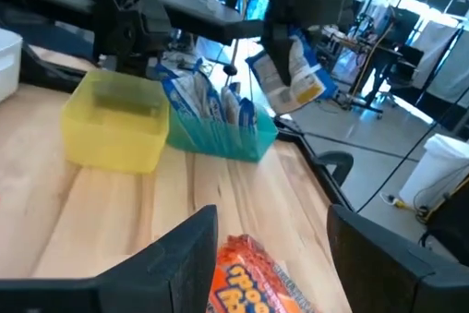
In the camera image, if the gripper moves a little to the right, is it moving away from or toward the packet at <306, 90>?

Toward.

Scanning the camera image from right to left, does the packet at <306, 90> show up earlier than the gripper?

Yes.

